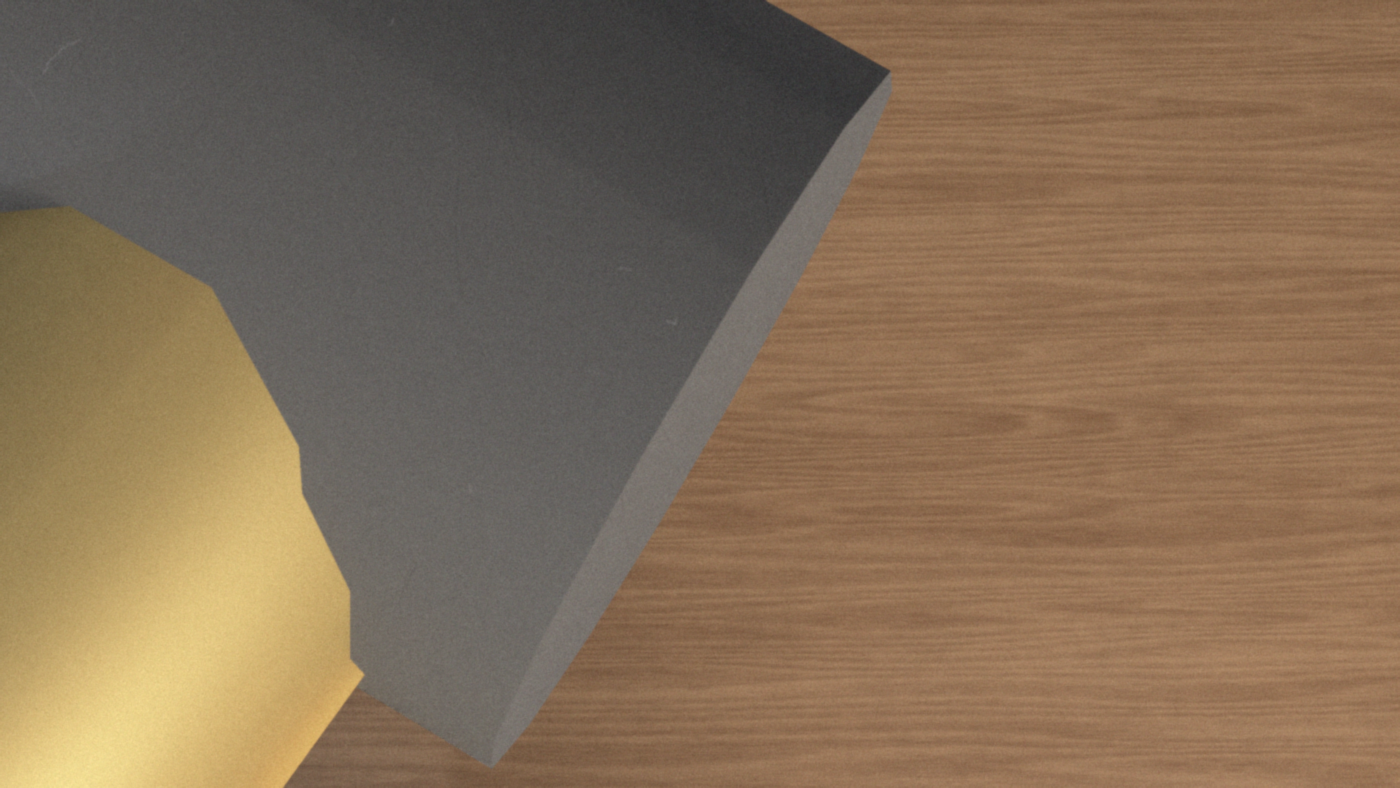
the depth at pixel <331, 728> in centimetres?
148.1 cm.
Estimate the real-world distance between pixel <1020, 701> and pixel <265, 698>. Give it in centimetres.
138.2 cm.
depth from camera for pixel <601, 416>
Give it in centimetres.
15.2 cm.
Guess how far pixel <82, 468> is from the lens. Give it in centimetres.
14.9 cm.
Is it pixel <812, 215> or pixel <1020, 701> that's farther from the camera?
Pixel <1020, 701>.
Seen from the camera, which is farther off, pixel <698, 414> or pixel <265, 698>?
Pixel <698, 414>.
